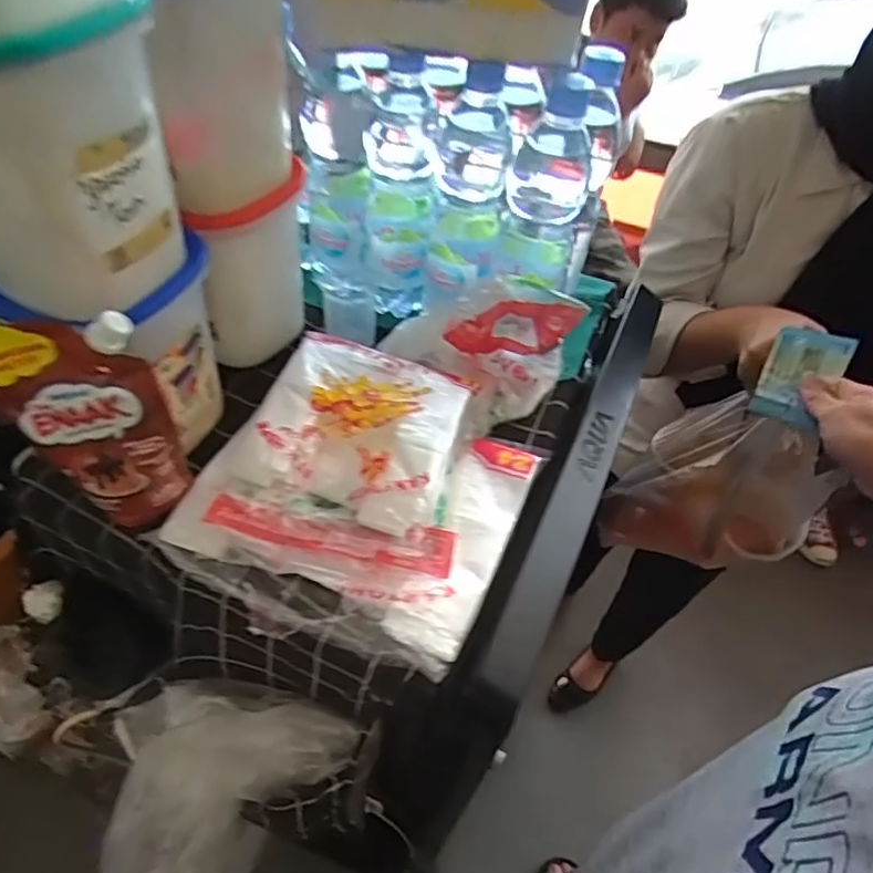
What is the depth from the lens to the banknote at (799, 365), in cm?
57.9
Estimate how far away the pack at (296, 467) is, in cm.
50.7
